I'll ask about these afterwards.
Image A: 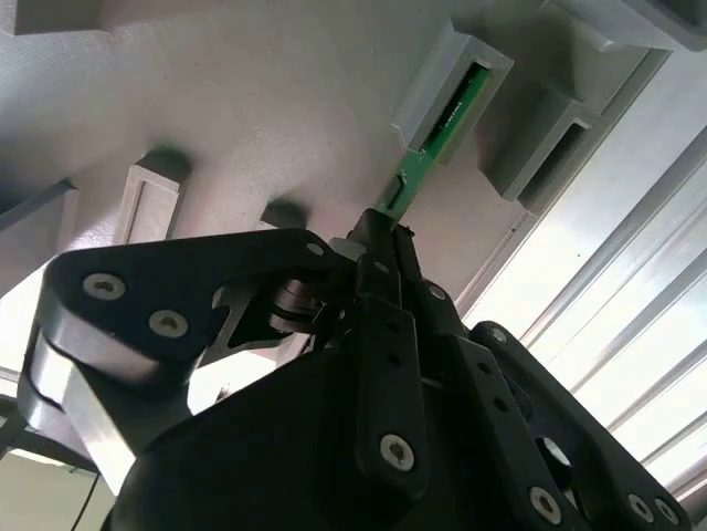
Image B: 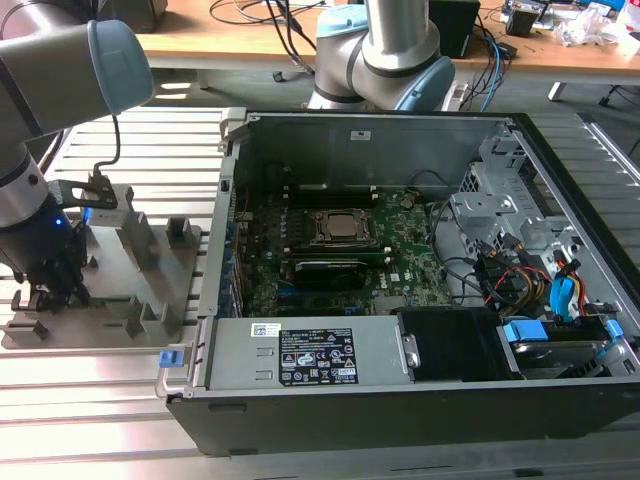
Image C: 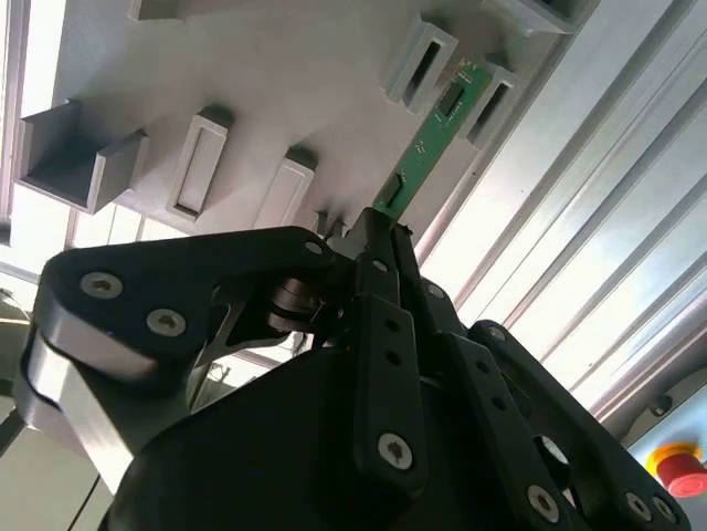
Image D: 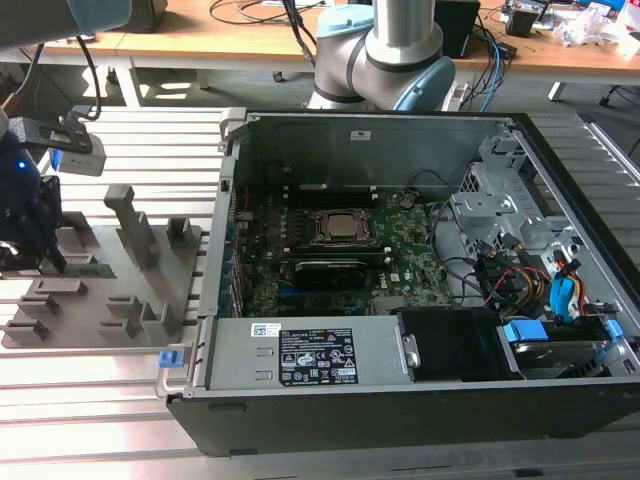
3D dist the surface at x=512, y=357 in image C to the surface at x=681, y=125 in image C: 19.6 centimetres.
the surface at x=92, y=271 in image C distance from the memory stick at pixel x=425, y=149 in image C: 11.9 centimetres.
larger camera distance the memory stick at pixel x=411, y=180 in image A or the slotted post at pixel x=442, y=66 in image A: The memory stick.
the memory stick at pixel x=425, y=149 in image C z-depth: 16.0 centimetres.
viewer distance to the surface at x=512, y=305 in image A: 20.0 centimetres.
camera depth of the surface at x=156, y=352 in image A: 6.9 centimetres.
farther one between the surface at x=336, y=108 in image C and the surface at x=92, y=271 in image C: The surface at x=336, y=108 in image C.
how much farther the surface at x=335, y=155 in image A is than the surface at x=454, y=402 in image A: 6.8 centimetres.
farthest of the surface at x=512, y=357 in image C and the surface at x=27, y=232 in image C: The surface at x=27, y=232 in image C.
